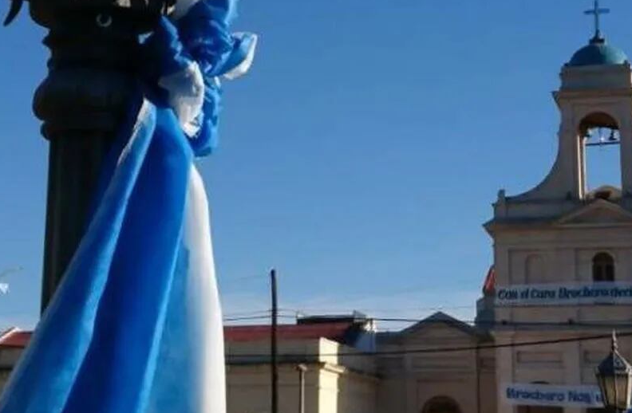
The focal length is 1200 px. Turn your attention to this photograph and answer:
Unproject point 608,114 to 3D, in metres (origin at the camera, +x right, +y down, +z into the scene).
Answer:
(10.78, -3.40, 43.97)

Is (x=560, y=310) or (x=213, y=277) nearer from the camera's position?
(x=213, y=277)

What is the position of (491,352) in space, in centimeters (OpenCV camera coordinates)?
(658, 545, 4455)

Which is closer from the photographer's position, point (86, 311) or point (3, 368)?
point (86, 311)

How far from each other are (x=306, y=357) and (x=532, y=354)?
8.40 metres

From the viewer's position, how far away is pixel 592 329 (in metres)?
41.9

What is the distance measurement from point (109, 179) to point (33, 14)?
706mm

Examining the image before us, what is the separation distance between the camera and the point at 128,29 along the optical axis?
4545mm

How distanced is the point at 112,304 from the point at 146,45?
1.02m

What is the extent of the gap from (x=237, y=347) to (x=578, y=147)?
14367mm

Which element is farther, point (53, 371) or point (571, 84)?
point (571, 84)

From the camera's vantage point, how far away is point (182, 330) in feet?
14.2

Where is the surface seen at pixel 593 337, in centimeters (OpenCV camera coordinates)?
(950, 450, 4075)

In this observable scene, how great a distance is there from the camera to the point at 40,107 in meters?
4.46

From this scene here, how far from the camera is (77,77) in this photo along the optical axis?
4405mm

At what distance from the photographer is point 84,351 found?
3995 millimetres

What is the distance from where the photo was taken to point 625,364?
13.5m

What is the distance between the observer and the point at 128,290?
4.18 meters

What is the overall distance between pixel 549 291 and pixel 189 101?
3922cm

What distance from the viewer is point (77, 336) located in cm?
399

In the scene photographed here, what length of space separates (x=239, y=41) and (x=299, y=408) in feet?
119
